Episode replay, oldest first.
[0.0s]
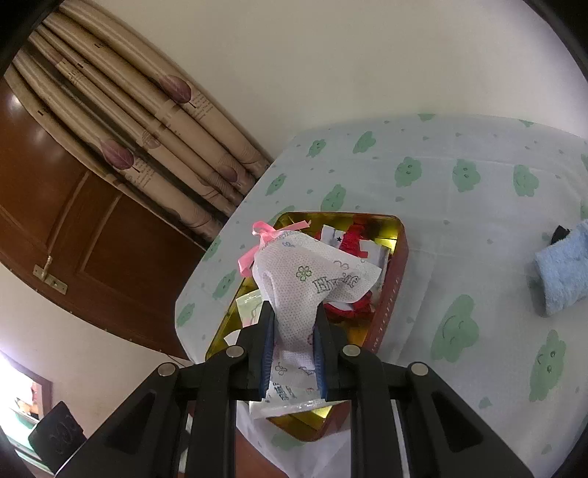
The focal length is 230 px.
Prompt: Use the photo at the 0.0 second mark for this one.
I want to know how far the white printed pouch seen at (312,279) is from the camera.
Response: 12.5 centimeters.

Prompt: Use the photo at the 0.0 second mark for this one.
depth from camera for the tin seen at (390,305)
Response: 20.1 centimeters.

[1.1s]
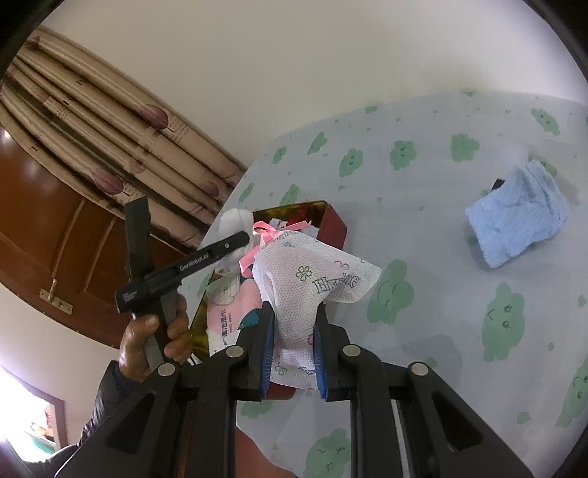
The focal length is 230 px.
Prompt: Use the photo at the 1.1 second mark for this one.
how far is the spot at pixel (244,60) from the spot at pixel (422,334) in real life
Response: 60.3 centimeters.

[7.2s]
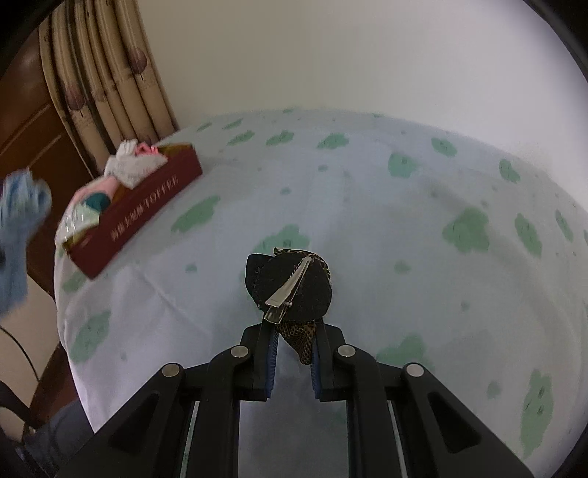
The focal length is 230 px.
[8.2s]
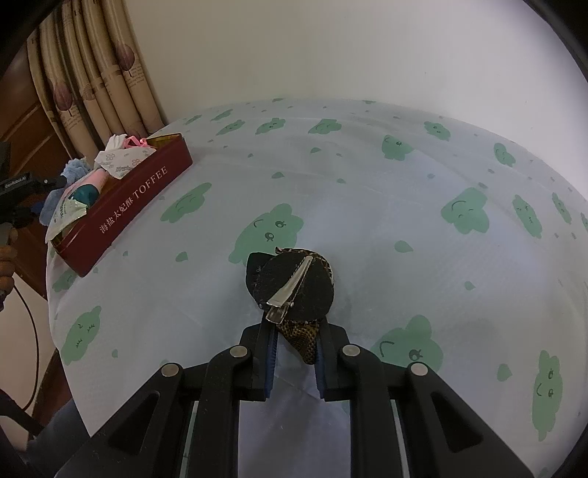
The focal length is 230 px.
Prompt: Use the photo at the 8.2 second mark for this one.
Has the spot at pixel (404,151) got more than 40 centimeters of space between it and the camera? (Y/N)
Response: N.

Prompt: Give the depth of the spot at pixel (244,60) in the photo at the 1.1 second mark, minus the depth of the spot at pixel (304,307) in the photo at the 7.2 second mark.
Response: 28.3 centimeters.

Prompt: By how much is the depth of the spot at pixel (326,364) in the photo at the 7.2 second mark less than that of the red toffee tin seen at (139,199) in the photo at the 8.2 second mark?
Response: 15.8 centimeters.

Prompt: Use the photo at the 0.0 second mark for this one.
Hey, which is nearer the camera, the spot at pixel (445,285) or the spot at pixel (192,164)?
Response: The spot at pixel (445,285).

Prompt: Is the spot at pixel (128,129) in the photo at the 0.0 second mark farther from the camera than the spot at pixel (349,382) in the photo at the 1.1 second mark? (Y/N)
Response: Y.

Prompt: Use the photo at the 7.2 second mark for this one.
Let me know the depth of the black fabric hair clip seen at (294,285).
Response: 10.4 centimeters.

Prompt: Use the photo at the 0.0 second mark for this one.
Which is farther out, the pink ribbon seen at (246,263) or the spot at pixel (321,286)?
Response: The pink ribbon seen at (246,263).

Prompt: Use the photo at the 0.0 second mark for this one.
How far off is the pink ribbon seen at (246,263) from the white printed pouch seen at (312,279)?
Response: 6.5 centimeters.

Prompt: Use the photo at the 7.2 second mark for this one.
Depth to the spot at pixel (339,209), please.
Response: 20.6 centimeters.

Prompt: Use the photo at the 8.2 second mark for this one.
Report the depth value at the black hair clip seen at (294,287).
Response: 10.5 centimeters.

